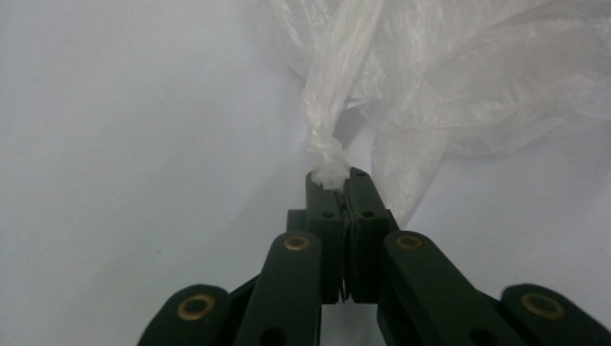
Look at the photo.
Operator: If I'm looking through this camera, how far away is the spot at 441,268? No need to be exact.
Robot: 6 cm
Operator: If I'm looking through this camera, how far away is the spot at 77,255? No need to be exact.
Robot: 12 cm
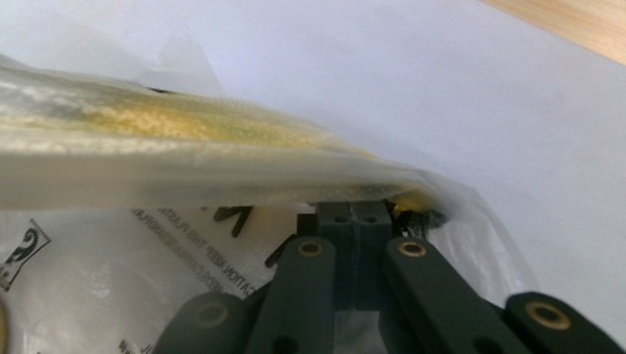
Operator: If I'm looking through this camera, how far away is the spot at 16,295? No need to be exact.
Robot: 11 cm
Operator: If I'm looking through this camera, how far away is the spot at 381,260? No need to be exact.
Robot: 7 cm
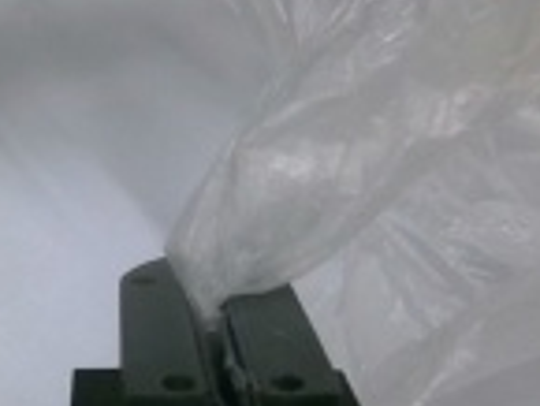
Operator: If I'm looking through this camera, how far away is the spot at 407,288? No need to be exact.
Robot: 20 cm
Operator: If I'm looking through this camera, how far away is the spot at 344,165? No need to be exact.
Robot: 13 cm
